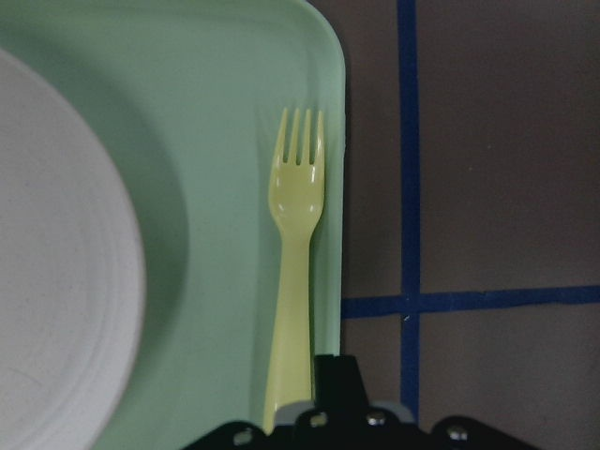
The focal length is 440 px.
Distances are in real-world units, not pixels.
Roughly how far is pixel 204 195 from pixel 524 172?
6.39 inches

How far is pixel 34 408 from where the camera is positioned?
0.583ft

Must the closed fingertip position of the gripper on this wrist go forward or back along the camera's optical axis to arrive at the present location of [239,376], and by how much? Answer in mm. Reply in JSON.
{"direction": "forward", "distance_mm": 38}

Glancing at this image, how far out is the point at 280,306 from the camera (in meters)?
0.20

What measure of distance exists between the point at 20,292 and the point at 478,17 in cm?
24.7

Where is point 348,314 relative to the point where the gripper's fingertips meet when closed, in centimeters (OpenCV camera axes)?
(1.0, -1.6, 4.7)

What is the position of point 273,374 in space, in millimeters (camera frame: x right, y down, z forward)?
(-13, 67, 197)

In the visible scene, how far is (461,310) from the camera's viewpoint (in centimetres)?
21.9

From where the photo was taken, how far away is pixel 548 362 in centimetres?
22.9

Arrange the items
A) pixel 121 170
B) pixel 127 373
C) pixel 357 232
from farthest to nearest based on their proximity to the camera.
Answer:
pixel 357 232 → pixel 121 170 → pixel 127 373

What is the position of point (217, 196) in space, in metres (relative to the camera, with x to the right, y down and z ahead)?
(-0.038, -0.014, 0.195)

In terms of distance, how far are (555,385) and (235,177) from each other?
0.20 metres

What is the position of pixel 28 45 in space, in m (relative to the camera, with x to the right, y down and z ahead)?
(-0.112, -0.075, 0.178)

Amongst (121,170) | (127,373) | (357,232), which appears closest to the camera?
(127,373)

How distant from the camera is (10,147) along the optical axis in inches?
6.85

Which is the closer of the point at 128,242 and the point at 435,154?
the point at 128,242

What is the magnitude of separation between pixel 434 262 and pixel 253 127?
0.358 ft

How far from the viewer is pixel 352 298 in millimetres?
208

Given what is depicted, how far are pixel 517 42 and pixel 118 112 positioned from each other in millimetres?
199

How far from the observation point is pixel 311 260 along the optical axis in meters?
0.20

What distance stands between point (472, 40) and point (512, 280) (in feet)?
0.41

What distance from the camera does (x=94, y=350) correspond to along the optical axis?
0.586ft

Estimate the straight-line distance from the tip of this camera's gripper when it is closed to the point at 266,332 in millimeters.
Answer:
50

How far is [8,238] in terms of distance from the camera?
17.6 centimetres

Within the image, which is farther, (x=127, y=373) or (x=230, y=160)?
(x=230, y=160)

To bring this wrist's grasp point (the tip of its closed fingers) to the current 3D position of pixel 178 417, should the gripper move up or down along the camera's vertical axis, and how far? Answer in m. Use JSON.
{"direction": "down", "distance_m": 0.027}
